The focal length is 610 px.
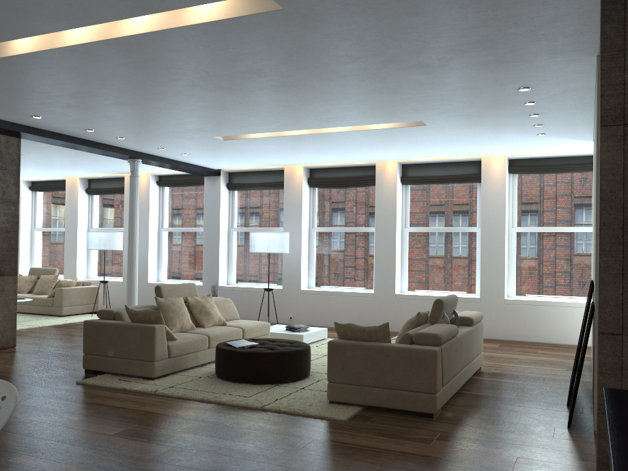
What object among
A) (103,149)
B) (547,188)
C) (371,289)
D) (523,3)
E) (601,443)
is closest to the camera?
(601,443)

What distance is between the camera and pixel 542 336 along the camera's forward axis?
963 cm

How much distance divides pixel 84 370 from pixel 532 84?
221 inches

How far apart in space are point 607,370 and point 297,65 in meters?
3.50

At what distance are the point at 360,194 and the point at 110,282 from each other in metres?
5.99

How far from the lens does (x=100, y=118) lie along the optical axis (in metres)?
7.47

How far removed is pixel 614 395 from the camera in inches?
79.1

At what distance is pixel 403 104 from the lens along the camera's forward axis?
6527 mm

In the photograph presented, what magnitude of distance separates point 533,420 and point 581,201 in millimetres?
5691

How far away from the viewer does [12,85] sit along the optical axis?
601cm

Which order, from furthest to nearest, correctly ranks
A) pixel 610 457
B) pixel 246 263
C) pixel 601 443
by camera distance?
pixel 246 263 > pixel 601 443 > pixel 610 457

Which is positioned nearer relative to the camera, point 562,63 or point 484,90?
point 562,63

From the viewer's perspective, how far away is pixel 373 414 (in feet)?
17.2

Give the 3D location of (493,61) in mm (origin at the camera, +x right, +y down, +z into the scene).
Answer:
(1482, -1442, 5037)

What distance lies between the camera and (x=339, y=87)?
19.3 ft

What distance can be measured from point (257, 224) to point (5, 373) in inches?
249

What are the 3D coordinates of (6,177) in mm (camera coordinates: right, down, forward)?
(-4172, -782, 8184)

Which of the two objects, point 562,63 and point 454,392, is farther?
point 454,392

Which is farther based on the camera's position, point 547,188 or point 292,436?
point 547,188

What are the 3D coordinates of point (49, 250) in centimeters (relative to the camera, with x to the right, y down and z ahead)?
(-639, 37, 1456)

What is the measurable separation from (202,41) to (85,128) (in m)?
4.10

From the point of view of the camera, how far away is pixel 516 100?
6316 mm

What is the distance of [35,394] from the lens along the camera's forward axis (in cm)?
568
